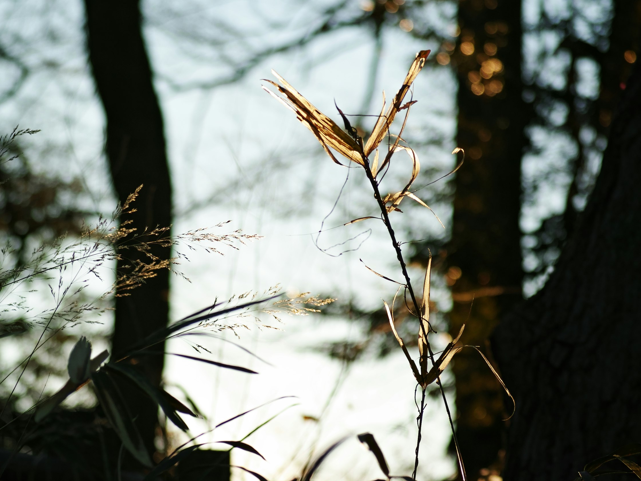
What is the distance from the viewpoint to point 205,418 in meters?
1.12

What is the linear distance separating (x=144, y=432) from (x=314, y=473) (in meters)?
1.52

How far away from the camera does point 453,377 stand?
459 cm

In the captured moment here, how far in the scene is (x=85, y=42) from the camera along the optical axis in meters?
5.25

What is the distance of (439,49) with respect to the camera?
4.89m

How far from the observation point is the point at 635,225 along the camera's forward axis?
6.59 ft

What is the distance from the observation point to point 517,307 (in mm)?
2150

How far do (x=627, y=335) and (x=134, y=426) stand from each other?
4.51ft

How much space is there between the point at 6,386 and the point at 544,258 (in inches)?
155

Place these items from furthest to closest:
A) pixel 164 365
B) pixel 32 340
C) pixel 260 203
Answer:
pixel 32 340, pixel 164 365, pixel 260 203

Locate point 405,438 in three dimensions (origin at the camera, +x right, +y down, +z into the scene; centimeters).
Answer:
(42, 98, 389)

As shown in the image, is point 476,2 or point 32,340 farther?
point 32,340

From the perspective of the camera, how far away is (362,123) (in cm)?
429

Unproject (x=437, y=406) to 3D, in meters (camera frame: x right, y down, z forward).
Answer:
(0.60, 0.86, 4.06)

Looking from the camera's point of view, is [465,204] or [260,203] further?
[465,204]

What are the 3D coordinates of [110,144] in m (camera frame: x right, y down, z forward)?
(-1.34, -0.61, 4.81)

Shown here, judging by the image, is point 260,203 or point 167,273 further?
point 167,273

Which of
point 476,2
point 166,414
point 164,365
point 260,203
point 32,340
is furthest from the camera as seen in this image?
point 32,340

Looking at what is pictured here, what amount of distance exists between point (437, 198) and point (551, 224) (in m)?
0.80

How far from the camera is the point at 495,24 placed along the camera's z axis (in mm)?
4906

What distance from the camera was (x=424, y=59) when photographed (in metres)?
0.91

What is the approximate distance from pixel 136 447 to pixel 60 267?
281mm

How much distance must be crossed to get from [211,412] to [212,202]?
3.47 metres
